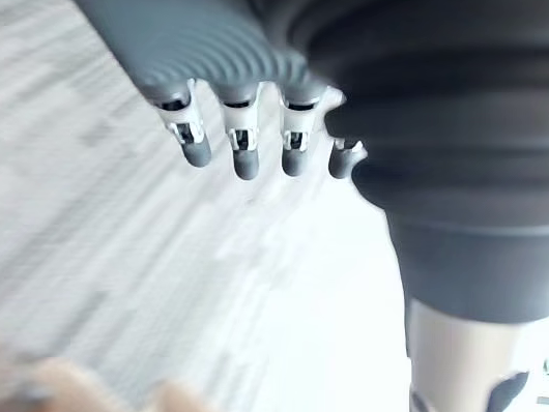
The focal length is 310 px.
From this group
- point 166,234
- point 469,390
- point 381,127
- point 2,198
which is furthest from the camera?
point 166,234

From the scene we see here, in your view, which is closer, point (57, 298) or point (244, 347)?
point (57, 298)

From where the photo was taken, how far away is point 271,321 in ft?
3.007

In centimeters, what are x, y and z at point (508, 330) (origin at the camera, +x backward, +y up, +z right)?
(-6.9, -2.8, 5.2)

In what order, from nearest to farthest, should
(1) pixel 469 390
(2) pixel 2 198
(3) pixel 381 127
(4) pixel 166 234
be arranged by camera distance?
(3) pixel 381 127 → (1) pixel 469 390 → (2) pixel 2 198 → (4) pixel 166 234

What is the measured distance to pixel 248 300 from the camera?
2.829ft

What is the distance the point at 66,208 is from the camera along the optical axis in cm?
61.0

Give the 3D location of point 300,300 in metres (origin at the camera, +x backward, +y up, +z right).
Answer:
(-1.029, -0.314, 0.089)

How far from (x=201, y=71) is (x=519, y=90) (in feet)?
0.239

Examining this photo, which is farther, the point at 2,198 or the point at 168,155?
the point at 168,155

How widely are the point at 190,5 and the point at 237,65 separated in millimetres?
16

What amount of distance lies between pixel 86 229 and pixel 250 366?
530mm

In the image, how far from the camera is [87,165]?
662mm

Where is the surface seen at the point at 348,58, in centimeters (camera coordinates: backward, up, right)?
(-5.4, 2.5, 1.3)

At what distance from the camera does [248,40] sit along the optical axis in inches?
2.70

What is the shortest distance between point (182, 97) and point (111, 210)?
25.17 inches

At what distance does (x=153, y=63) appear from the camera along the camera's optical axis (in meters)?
0.079

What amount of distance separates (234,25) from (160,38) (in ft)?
0.062

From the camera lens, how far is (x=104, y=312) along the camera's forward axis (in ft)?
1.897

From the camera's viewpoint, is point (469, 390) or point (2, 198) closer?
point (469, 390)

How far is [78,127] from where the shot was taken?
0.664 metres

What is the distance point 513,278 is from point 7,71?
2.589ft

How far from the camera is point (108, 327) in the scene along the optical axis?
22.60 inches
